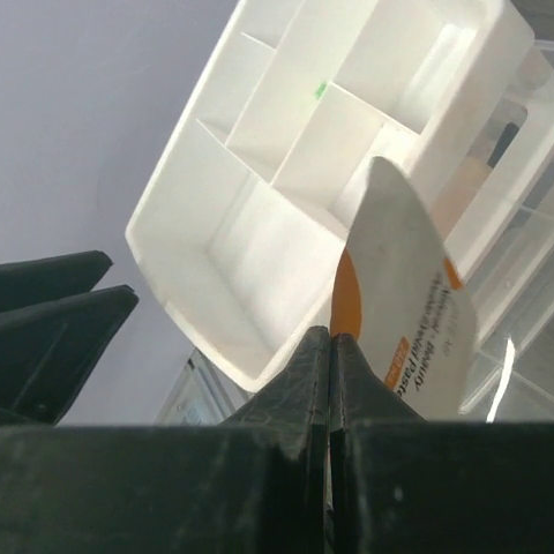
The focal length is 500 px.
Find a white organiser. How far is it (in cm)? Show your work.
Location: (344, 81)
Endpoints: (176, 324), (531, 32)
Apparent size = sqrt((531 - 176)**2 + (324 - 32)**2) = 460 px
True size ~ 23.9 cm
Depth = focal length * true size / apparent size = 500 * 23.9 / 460 = 26.0 cm
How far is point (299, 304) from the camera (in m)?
0.296
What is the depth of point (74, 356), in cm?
25.7
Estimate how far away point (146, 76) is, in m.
0.529
